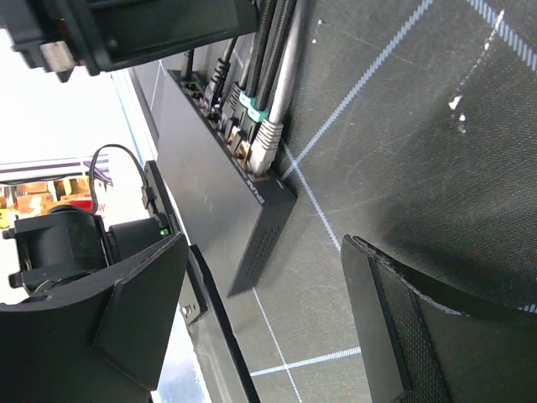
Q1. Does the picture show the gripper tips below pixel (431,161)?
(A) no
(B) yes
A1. B

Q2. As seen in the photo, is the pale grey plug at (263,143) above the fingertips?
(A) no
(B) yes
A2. B

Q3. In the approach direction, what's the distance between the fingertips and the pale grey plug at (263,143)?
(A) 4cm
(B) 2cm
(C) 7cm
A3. C

